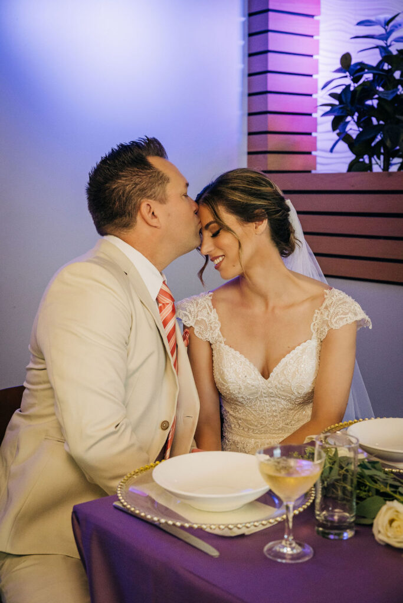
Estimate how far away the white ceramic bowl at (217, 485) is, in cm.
131.2
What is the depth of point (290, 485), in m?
1.095
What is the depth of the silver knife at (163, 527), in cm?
114.6
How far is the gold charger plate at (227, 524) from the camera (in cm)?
122.0
